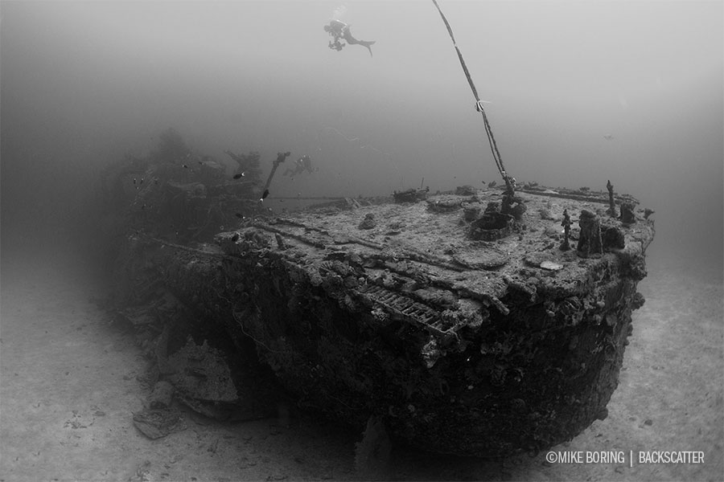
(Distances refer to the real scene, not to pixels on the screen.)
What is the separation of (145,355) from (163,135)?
1273 cm

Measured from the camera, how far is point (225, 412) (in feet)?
24.0

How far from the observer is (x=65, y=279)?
17.0 meters

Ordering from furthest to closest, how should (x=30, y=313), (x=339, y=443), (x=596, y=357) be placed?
(x=30, y=313)
(x=339, y=443)
(x=596, y=357)

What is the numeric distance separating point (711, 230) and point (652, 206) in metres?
14.9

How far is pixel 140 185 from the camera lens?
14.6 metres

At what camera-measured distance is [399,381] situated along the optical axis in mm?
5082

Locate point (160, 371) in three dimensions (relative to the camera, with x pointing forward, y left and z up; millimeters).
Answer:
(8609, 4639, -3009)

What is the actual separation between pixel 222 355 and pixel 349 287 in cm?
428

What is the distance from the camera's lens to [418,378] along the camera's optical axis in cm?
488

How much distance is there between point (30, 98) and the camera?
156 feet

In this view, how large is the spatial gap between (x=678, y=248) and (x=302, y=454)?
3808cm

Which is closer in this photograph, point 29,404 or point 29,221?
point 29,404

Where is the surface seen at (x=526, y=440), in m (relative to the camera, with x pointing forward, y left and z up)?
(5.37, -2.36, -2.87)

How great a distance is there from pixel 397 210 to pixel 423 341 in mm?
5329

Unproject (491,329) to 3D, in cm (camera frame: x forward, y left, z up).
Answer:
(437, -152, -104)

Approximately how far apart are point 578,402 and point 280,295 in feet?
15.7

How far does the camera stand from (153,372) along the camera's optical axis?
9.12 meters

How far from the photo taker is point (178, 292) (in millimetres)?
9828

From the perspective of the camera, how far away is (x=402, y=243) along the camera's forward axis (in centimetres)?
643

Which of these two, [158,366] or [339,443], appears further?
[158,366]

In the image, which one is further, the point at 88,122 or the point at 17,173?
the point at 88,122

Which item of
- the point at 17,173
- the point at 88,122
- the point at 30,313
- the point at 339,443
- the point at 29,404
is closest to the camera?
the point at 339,443
